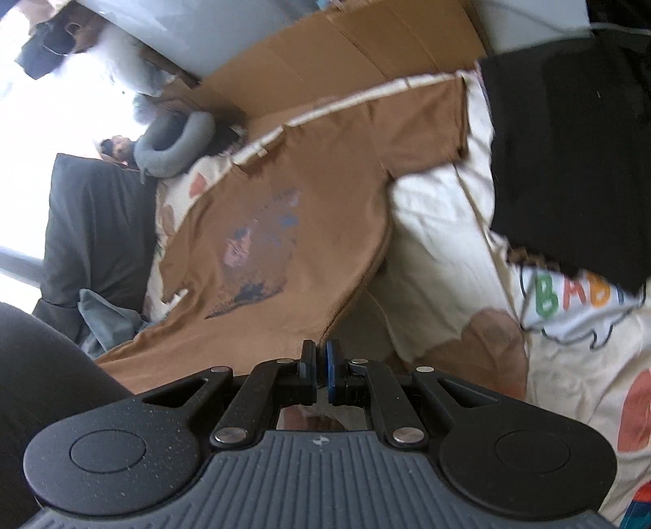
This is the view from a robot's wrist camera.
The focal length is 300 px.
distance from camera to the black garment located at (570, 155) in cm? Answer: The black garment located at (570, 155) sits about 22.0 cm away.
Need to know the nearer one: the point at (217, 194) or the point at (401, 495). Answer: That's the point at (401, 495).
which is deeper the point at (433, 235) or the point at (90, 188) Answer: Probably the point at (90, 188).
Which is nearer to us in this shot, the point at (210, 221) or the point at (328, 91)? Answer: Closer: the point at (328, 91)
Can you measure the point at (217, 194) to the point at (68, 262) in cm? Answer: 52.7 cm
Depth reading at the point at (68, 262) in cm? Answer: Roughly 67.3 cm from the viewpoint.
